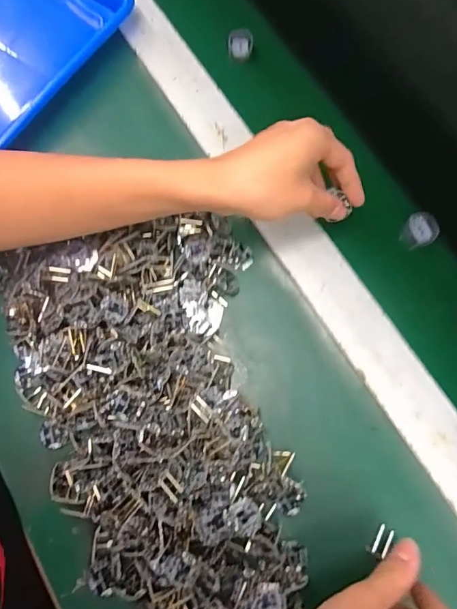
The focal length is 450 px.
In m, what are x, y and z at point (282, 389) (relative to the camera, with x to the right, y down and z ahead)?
(0.045, 0.071, 0.381)

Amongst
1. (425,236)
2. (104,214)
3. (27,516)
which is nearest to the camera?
(104,214)

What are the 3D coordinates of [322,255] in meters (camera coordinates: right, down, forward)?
(0.085, -0.045, 0.405)

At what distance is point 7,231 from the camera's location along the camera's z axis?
316mm

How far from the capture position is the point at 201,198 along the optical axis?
0.32 meters

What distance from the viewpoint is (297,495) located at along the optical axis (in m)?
0.36

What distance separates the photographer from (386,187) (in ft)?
1.43

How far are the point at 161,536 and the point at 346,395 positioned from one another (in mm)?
181

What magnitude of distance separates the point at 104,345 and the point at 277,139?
20.2cm

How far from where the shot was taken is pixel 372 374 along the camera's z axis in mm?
383

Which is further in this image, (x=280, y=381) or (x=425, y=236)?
(x=425, y=236)

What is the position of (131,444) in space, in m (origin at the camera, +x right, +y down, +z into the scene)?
(-0.074, 0.106, 0.338)

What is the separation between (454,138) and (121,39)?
0.72 meters

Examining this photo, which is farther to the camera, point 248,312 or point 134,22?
point 134,22

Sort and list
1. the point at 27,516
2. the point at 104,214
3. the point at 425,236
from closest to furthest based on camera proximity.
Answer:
1. the point at 104,214
2. the point at 27,516
3. the point at 425,236

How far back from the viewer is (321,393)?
379 millimetres

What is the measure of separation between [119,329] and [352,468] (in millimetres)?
221

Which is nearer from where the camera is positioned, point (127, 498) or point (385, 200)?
point (127, 498)

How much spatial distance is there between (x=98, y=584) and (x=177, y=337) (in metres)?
0.19

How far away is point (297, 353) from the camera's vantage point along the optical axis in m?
0.39

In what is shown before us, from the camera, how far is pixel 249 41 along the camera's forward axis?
467 millimetres

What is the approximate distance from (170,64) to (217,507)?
0.42 metres

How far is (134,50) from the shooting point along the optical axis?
46.6cm
